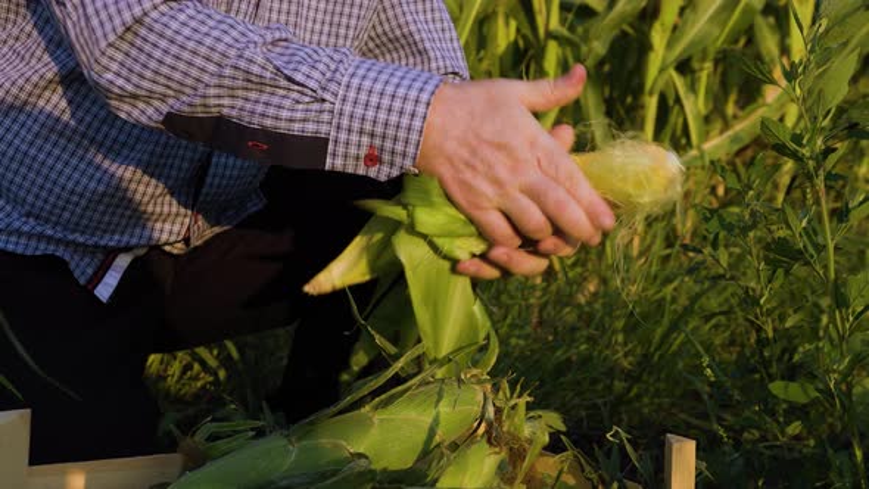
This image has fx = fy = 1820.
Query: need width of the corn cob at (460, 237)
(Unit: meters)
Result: 0.061
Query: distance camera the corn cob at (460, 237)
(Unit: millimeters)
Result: 1368
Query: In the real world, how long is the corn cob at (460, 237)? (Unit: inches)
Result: 11.4
